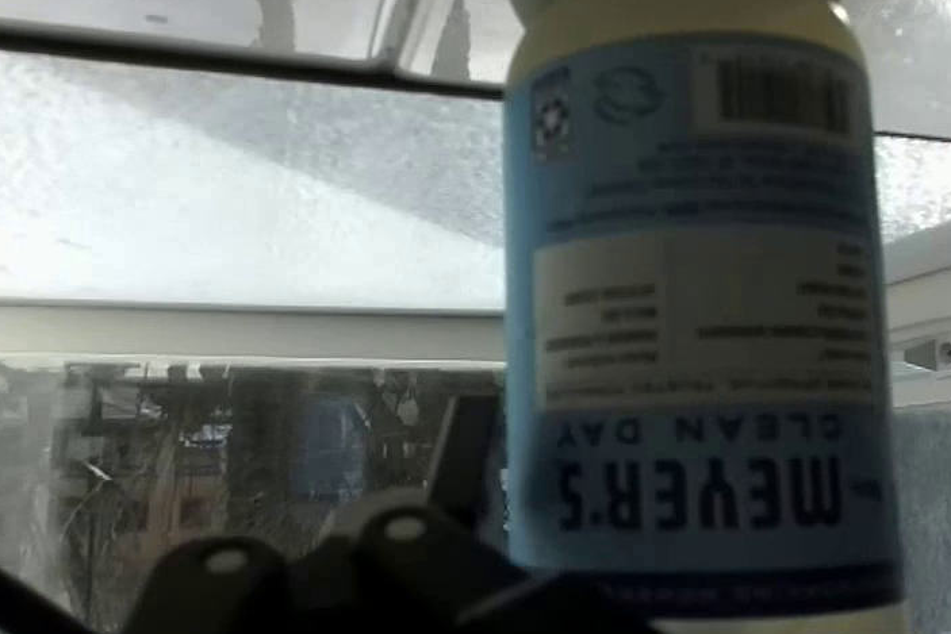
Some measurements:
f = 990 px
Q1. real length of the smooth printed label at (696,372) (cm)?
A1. Estimated 8.4 cm.

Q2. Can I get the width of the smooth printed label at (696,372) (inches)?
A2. It's about 2.3 in across.

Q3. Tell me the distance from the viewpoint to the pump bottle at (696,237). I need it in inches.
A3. The depth is 5.7 in.

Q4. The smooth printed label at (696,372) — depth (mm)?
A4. About 140 mm from the camera.

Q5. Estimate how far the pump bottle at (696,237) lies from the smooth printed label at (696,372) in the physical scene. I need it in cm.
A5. Estimated: 2.0 cm.

